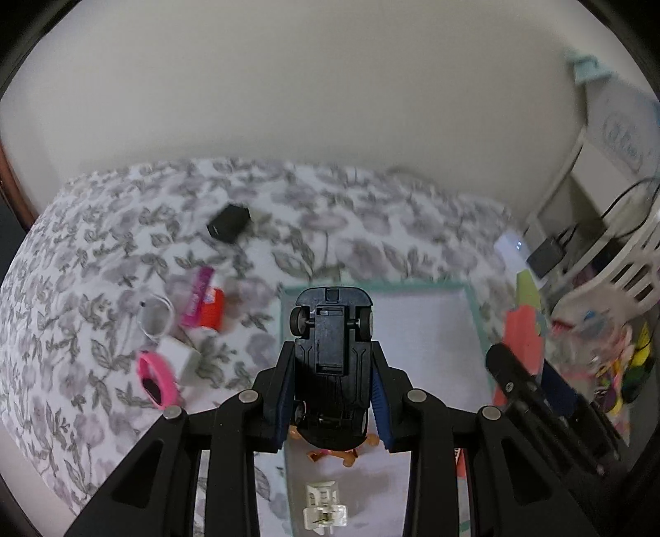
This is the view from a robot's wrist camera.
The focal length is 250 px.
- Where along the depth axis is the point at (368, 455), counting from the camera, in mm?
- 212 mm
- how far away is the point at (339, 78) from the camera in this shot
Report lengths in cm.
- 33.4 cm
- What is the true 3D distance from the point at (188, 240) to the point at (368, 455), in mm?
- 365 mm
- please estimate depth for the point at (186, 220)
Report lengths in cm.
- 35.6 cm
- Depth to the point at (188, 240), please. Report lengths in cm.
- 33.5 cm
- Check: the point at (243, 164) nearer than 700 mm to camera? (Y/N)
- Y
